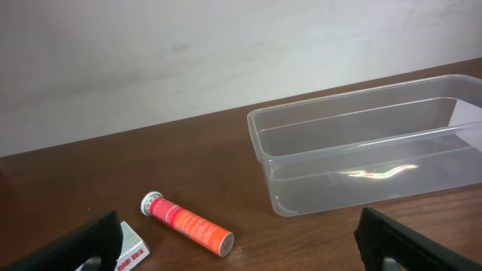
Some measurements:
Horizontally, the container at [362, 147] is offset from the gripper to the right.
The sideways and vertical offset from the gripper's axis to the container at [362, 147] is 5 in to the right and 2 in down.
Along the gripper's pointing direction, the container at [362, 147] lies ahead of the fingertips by 6 in.
